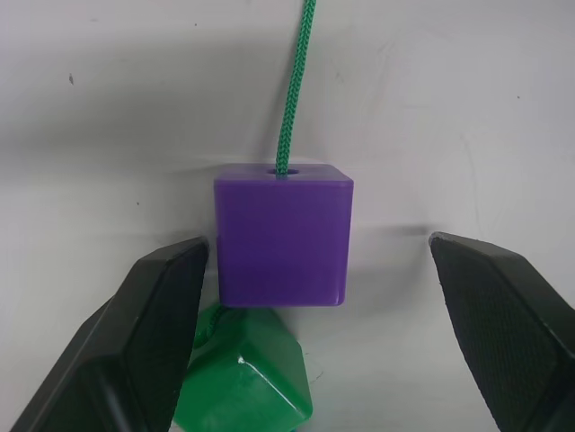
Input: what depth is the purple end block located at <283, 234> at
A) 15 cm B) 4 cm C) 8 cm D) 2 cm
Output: C)
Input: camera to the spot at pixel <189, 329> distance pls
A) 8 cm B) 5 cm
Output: A)
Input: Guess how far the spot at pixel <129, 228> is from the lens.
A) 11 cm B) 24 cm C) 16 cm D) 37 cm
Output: A)
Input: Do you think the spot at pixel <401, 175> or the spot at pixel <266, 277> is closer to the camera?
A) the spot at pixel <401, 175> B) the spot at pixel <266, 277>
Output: B)
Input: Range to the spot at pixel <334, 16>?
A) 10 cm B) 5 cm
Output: A)
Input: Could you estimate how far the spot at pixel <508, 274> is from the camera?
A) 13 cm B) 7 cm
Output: B)
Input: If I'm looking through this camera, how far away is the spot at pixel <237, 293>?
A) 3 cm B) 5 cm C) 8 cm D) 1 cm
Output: C)
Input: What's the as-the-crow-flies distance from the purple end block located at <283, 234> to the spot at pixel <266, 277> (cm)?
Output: 1 cm.
